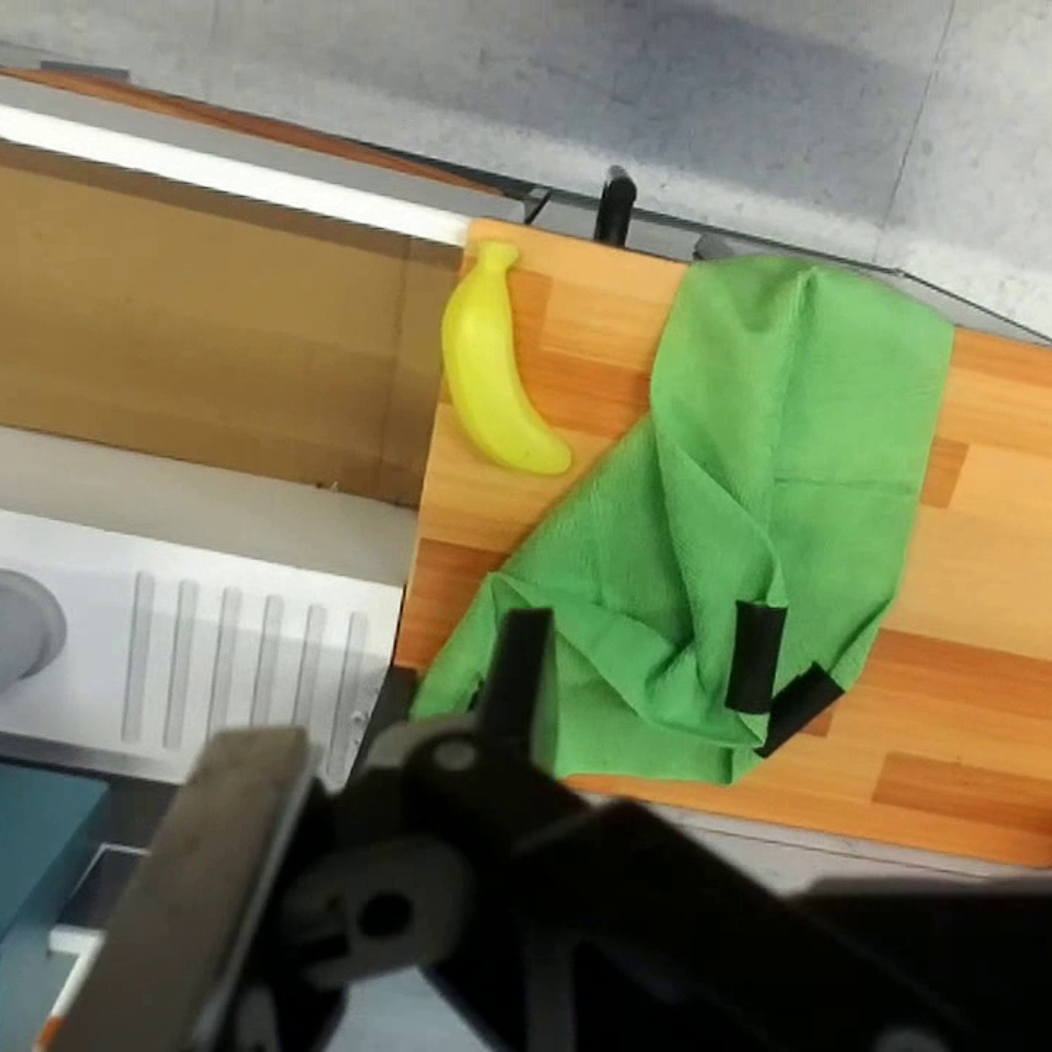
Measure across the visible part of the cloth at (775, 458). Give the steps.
Real span ≈ 23.7 cm
Endpoints: (581, 774), (882, 286)
Apparent span = √((882 - 581)² + (774 - 286)²) = 573 px
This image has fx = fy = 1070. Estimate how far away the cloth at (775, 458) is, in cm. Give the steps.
Depth = focal length × real span / apparent span = 1070 × 23.7 / 573 = 44.3 cm
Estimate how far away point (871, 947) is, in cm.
8.1
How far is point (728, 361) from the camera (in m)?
0.401
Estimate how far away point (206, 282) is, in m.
0.513
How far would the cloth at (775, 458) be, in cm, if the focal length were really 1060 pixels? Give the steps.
Depth = focal length × real span / apparent span = 1060 × 23.7 / 573 = 43.8 cm
